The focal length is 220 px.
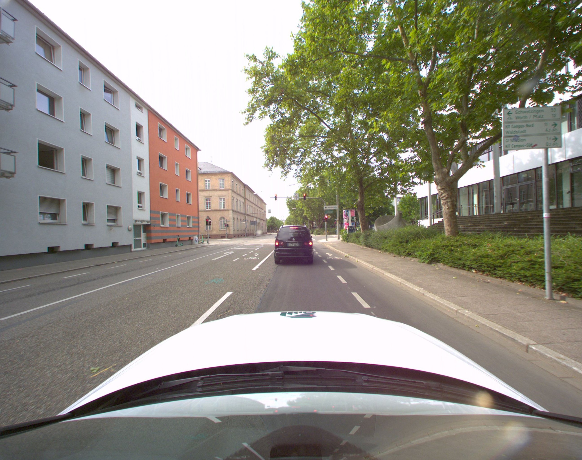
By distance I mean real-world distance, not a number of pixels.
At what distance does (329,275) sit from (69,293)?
720 centimetres

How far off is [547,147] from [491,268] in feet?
9.94

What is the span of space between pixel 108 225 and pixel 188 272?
1080 centimetres

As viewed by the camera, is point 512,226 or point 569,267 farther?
point 512,226

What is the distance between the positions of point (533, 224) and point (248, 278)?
1426cm

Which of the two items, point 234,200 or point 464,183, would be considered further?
point 234,200

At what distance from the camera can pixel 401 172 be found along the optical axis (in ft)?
31.6

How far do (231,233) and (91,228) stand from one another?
31.7 metres

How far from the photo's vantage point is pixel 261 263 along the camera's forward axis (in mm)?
9871

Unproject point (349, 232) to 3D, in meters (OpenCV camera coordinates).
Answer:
(5.98, 0.44, 23.72)

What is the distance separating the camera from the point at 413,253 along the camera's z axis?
29.4 ft

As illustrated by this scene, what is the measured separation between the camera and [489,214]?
15.4 meters

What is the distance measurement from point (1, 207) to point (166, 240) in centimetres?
1205

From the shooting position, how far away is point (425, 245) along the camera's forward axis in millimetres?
7844

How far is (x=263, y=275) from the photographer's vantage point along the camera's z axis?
7.26 metres

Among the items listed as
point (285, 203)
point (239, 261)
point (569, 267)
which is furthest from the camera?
point (285, 203)

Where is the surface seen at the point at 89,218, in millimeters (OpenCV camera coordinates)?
(-12710, -596, 13452)

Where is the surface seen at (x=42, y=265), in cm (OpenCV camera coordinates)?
(-1258, 179, 1083)

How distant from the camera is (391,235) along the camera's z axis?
11783mm

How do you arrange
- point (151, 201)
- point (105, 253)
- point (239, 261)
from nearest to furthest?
point (239, 261), point (105, 253), point (151, 201)

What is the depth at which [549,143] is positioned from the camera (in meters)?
4.06

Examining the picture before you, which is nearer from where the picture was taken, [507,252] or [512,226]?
[507,252]

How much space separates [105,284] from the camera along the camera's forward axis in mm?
6612
